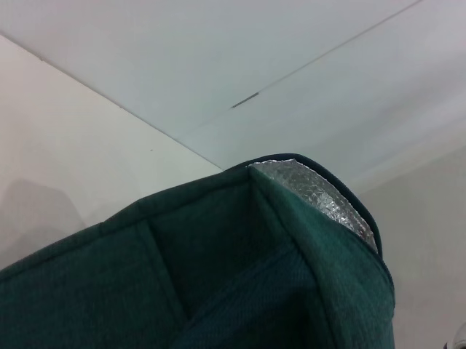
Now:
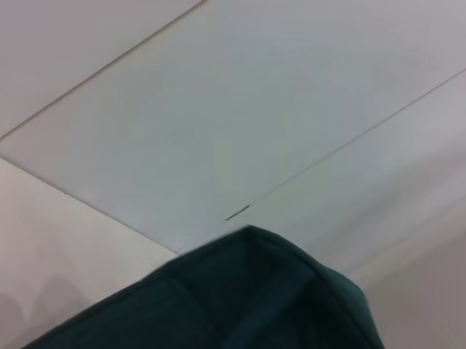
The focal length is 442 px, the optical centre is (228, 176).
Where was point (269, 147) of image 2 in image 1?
[288, 20]
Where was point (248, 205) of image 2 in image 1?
[258, 91]
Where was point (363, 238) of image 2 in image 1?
[379, 137]
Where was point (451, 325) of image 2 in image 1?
[454, 229]
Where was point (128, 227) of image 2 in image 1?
[120, 107]
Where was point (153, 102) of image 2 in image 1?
out of view
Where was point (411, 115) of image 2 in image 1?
out of view
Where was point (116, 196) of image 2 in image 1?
[103, 68]
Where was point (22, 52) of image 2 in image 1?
out of view
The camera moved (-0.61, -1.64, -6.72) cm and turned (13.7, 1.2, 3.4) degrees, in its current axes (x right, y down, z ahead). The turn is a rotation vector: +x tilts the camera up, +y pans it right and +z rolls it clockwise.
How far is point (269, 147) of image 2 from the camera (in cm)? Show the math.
Same point in image 1: (288, 20)
Lens distortion: small
Without the rotation = (288, 20) rotated by (-13.7, -1.2, -3.4) degrees = (270, 129)
Disparity in y = 129 - 147 = -18 px
Pixels from centre = 129 - 176 = -47 px
Depth = (focal length * move down - pixels from centre * move ahead) / disparity = (442 * (-1.64) - (-47) * (-6.72)) / (-18) = (-724.88 - 315.84) / (-18) = -1040.72 / (-18) = 57.8 cm
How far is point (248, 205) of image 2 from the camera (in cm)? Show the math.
Same point in image 1: (258, 91)
Lens distortion: small
Without the rotation = (258, 91) rotated by (-13.7, -1.2, -3.4) degrees = (246, 196)
Disparity in y = 196 - 205 = -9 px, too small to triangulate
Depth by eye ≈ 68.3 cm
